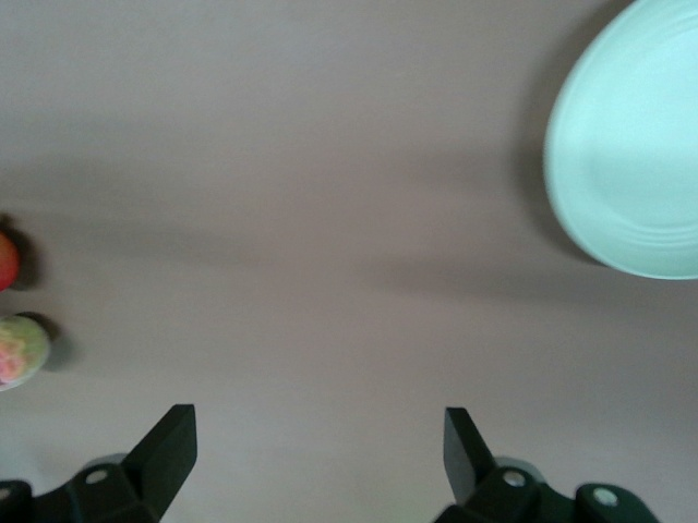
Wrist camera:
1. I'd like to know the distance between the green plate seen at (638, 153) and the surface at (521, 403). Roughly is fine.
About 26 cm.
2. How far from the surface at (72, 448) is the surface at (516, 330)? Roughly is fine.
About 57 cm.
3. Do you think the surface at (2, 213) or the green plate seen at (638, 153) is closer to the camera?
The green plate seen at (638, 153).
